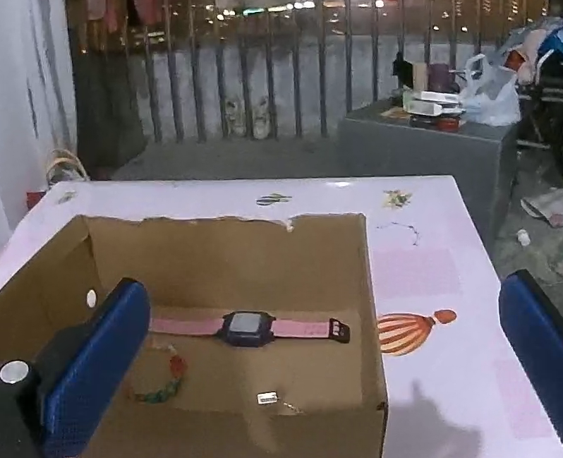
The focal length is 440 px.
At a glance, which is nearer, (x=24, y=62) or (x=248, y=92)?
(x=24, y=62)

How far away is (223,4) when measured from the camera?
5.303 feet

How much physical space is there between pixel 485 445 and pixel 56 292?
40.3 centimetres

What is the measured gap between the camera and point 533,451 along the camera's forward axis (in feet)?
0.86

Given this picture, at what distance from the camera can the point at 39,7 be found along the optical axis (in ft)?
3.96

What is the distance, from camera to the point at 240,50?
230.9 cm

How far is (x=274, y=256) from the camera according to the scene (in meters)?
0.42

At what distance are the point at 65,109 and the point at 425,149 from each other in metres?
1.29

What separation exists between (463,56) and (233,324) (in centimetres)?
231.4

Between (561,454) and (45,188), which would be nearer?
(561,454)

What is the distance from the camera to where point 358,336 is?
0.41 m

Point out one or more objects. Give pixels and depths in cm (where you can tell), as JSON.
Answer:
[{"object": "bead bracelet", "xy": [164, 382]}, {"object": "box", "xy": [214, 456], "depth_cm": 24.6}]

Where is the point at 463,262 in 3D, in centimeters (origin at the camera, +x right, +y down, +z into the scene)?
(22.1, 4.6, 49.9)

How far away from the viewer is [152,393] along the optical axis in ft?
1.16

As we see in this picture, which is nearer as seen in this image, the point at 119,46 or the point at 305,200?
the point at 305,200

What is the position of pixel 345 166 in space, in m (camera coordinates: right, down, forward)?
(0.216, -0.212, 1.452)

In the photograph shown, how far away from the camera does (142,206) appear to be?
2.317 ft

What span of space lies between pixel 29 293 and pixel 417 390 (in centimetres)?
35.0
